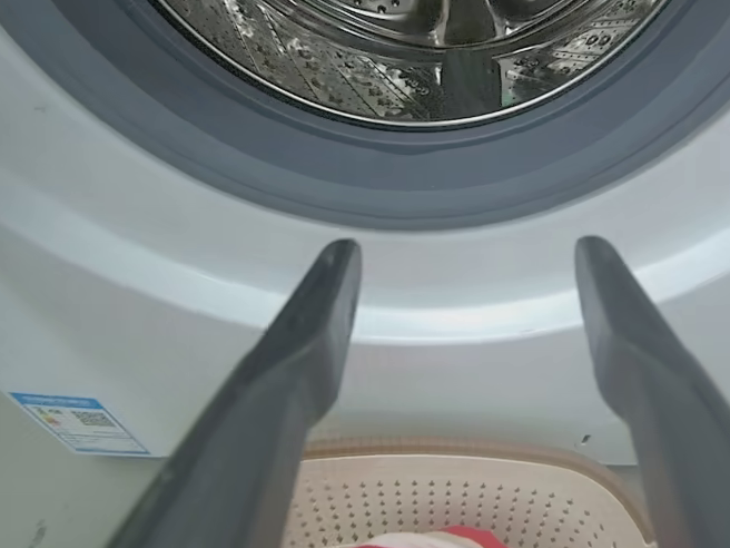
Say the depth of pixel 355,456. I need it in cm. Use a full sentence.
Relative to the camera, pixel 355,456 sits at a depth of 39.4 centimeters.
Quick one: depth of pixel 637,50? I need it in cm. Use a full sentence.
The distance from the camera to pixel 637,50 is 23.9 centimeters.
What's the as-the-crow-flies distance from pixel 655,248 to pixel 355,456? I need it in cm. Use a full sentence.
distance from pixel 655,248 to pixel 355,456 is roughly 24.4 centimeters
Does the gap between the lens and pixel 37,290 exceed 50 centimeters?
no
